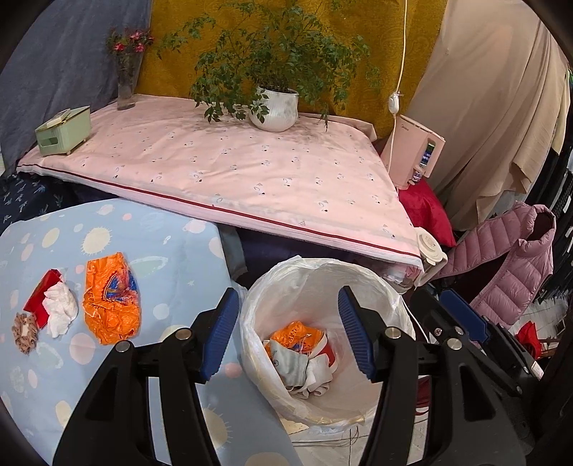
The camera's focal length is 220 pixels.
The point at (446,344) is how far from the camera?
Looks like 6.4 centimetres.
what is distance of the point at (385,58) to the camera
Roughly 53.5 centimetres.
Please report the distance between the lens and the point at (347,294).
Roughly 10.8 centimetres from the viewpoint.
How far away from the viewer does the point at (378,104) sit?
69.6 centimetres from the camera.
Please tell me the depth of the point at (362,62) as seen from the camera.
It's about 57.8 centimetres away.
distance camera the point at (403,188)
About 69.2 centimetres from the camera.
